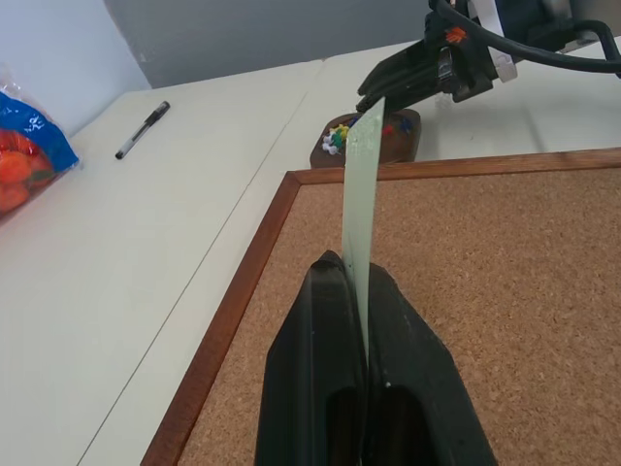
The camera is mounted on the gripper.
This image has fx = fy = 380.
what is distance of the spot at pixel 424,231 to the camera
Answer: Roughly 23.0 centimetres
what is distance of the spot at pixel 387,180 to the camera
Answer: Roughly 27.6 centimetres
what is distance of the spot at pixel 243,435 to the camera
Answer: Roughly 17.0 centimetres
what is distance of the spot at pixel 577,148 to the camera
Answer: Roughly 26.0 centimetres
